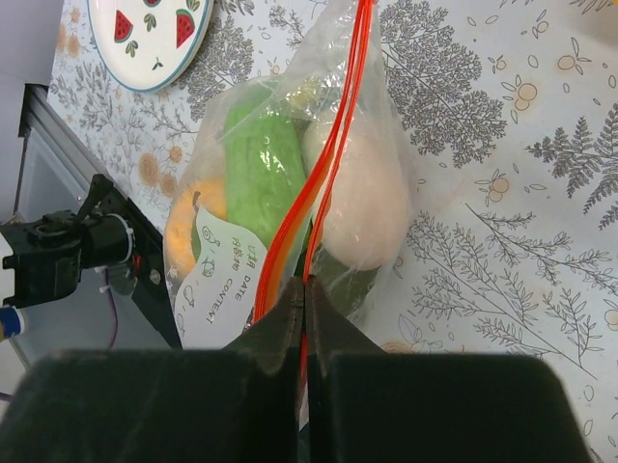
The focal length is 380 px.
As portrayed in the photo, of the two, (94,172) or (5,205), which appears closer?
(94,172)

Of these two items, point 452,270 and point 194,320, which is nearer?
point 194,320

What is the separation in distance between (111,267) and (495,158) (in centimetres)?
50.8

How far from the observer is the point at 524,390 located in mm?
32

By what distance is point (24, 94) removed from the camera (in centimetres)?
59.7

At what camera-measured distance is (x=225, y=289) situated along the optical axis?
0.605 ft

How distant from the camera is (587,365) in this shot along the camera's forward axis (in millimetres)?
243

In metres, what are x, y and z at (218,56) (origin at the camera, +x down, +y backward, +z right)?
(-0.176, -0.370, -0.089)

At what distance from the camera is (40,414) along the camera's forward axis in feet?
0.101

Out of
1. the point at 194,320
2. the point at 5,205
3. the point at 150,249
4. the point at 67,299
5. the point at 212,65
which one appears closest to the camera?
the point at 194,320

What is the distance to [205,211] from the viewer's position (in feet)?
0.629

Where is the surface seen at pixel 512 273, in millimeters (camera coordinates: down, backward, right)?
(26, -259, 139)

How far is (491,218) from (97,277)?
0.548 m

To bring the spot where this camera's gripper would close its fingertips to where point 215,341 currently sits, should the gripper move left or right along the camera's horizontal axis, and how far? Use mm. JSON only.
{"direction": "left", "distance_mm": 45}

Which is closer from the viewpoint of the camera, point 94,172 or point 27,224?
point 27,224

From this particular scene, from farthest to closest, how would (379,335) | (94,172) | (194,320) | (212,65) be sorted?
(94,172) → (212,65) → (379,335) → (194,320)

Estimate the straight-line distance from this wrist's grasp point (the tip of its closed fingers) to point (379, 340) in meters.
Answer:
0.198

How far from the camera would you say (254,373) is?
0.038 m

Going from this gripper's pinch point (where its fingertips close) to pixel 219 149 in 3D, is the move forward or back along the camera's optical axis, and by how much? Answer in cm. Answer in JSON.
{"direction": "forward", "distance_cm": 3.9}

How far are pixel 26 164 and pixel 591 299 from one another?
80.1cm

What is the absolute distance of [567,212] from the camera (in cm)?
23.6

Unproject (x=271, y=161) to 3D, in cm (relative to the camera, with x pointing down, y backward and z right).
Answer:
(-3.2, -16.5, -1.6)

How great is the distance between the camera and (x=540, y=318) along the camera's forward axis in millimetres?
254

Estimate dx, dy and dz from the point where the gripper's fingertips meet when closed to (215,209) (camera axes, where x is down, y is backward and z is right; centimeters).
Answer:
(-3.2, -3.8, -4.5)

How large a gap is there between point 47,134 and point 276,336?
2.187 feet

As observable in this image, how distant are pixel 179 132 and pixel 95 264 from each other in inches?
7.49

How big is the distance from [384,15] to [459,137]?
107 mm
